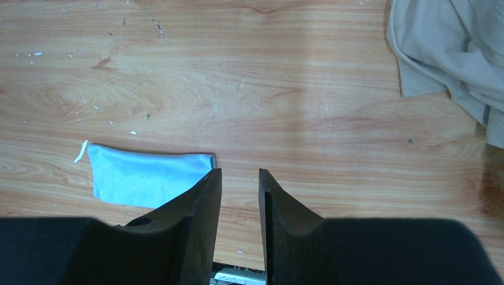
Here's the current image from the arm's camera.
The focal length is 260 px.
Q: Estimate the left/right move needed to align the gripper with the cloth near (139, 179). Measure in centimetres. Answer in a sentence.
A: The side offset from the fingertips to the cloth near (139, 179) works out to 11.0 centimetres to the left.
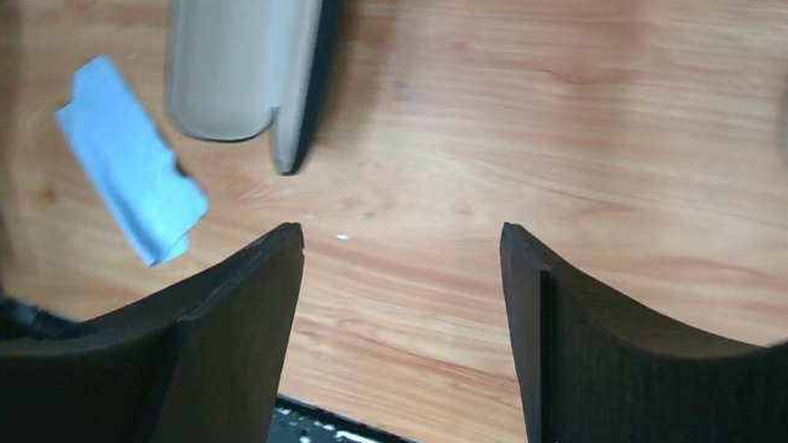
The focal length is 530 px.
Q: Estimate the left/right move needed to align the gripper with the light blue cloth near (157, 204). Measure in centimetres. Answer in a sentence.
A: The side offset from the fingertips to the light blue cloth near (157, 204) works out to 18.8 centimetres to the left.
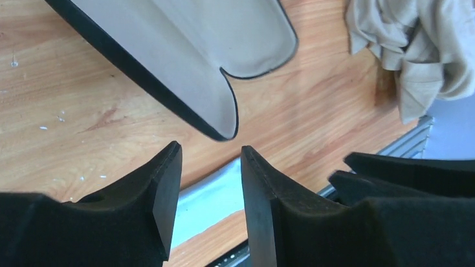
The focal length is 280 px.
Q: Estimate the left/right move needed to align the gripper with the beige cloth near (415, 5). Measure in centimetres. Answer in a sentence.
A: The side offset from the fingertips to the beige cloth near (415, 5) works out to 20.8 centimetres to the right.
